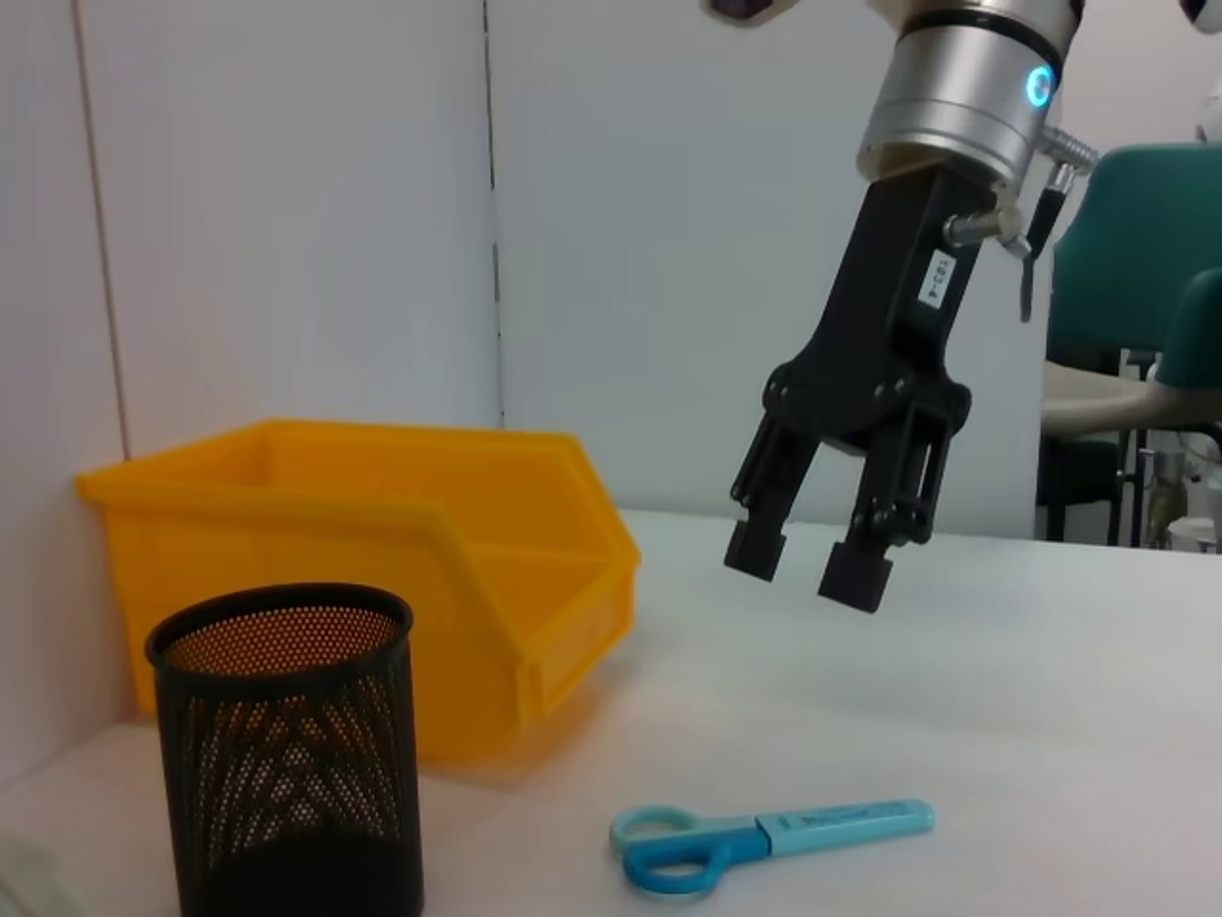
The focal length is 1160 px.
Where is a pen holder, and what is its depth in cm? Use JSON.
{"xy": [287, 763], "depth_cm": 35.0}
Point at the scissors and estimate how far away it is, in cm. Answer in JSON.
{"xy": [764, 839], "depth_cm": 42.3}
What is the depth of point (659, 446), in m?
0.897
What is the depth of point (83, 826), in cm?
45.9
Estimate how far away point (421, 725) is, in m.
0.494
